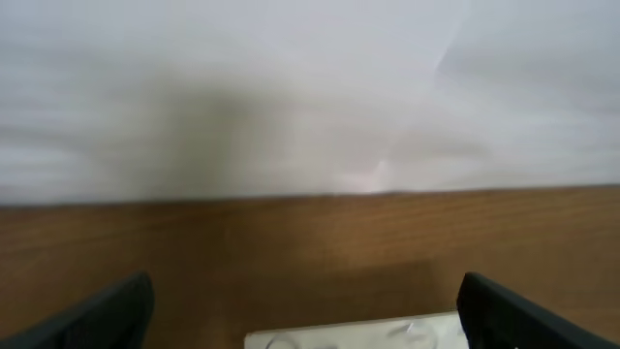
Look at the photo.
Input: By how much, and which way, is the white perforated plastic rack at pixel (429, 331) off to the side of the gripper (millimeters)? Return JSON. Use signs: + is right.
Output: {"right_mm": 74}
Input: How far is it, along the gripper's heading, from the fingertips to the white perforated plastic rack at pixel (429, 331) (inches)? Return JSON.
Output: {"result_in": 2.3}
